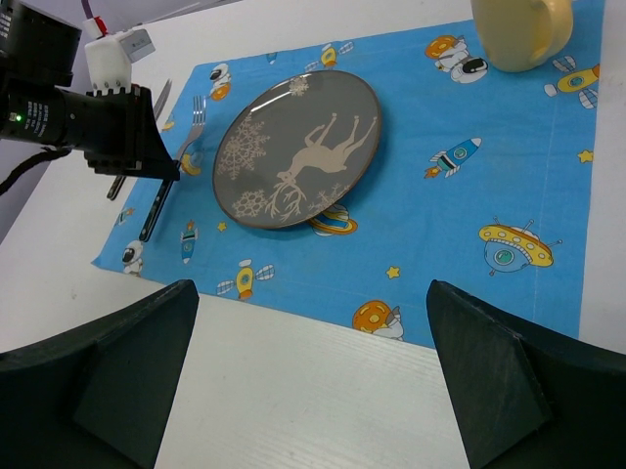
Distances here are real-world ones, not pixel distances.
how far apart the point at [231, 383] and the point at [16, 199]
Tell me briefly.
Best guess: 641 millimeters.
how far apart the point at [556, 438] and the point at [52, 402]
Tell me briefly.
Best guess: 91 millimeters.
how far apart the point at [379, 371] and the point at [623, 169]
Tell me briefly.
Best guess: 244 millimeters.
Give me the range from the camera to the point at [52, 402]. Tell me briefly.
Looks like 68 millimeters.
